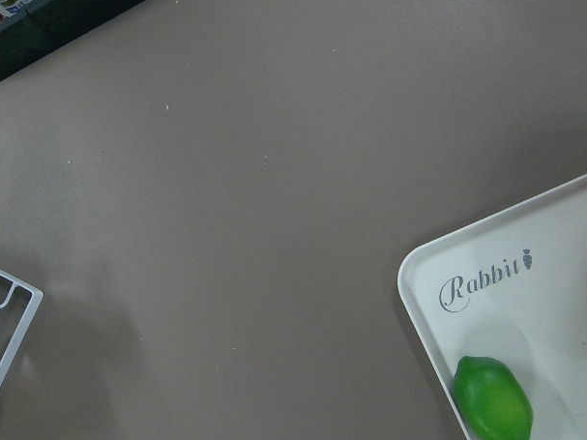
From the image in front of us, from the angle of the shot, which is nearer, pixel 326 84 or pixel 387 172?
pixel 387 172

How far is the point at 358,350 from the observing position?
0.391 metres

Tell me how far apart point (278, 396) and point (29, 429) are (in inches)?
9.63

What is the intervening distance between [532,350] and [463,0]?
33.0 centimetres

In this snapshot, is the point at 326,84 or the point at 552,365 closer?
the point at 552,365

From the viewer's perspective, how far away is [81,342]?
0.433 m

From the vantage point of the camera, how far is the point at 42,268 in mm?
455

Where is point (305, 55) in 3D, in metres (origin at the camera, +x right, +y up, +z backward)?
(0.012, 0.166, -0.453)

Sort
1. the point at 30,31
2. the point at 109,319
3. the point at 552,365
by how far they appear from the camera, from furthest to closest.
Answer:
the point at 30,31 → the point at 109,319 → the point at 552,365

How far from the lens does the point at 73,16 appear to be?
1.581 ft

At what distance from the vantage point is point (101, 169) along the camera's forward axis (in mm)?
465

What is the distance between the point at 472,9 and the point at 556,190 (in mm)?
192

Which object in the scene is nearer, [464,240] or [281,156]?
[464,240]

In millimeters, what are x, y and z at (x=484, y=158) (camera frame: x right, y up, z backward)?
(172, 56, -406)

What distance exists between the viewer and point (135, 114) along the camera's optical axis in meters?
0.472

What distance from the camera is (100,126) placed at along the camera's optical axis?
0.476 meters

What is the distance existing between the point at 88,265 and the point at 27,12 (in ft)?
0.891

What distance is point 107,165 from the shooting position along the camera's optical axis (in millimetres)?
465

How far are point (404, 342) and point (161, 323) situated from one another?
0.730 feet

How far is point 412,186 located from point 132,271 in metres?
0.279

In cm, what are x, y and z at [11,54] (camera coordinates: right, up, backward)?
(-31.0, 18.2, -49.1)

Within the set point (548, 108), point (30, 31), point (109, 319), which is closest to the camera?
point (548, 108)

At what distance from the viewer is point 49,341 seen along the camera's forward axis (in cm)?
43.9
